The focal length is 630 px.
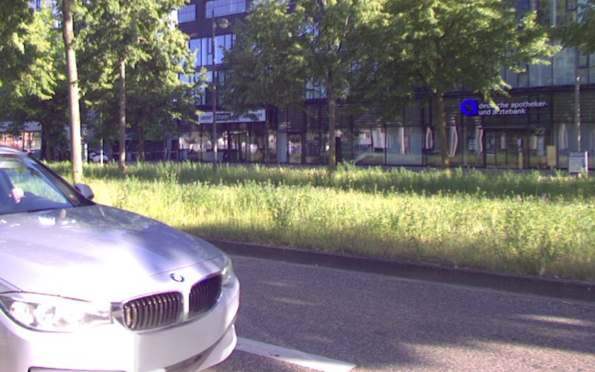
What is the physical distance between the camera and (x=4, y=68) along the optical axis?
30047 mm

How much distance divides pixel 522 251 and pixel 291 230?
263cm

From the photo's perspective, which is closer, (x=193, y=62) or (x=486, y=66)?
(x=486, y=66)

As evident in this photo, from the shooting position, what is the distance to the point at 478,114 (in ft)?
143

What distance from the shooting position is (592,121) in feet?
135

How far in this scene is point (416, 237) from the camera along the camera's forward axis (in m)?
7.84

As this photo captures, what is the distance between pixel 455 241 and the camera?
7.62 metres

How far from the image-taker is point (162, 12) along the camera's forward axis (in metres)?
25.9

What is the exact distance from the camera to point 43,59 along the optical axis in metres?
30.8

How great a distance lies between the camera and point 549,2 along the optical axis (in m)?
46.2

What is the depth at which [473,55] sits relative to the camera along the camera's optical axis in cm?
2902

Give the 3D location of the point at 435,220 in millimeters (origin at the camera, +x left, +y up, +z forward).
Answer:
(-1716, -416, 8739)

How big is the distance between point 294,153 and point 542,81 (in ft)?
59.7

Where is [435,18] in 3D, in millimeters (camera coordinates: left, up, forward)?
(-5672, 6891, 27903)

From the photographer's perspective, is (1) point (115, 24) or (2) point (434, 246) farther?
(1) point (115, 24)

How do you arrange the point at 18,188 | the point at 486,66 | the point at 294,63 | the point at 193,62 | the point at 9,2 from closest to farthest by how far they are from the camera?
the point at 18,188 → the point at 9,2 → the point at 294,63 → the point at 486,66 → the point at 193,62

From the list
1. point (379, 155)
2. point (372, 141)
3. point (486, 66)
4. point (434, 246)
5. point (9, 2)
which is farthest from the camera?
point (372, 141)

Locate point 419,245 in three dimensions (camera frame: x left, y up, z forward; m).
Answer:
(-1.35, -0.65, 7.74)

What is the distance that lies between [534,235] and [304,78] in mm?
15456

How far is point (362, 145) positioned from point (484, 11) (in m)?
20.2

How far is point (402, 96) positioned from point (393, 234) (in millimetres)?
23782

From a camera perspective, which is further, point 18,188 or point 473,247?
point 473,247

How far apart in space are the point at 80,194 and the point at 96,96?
36464 mm
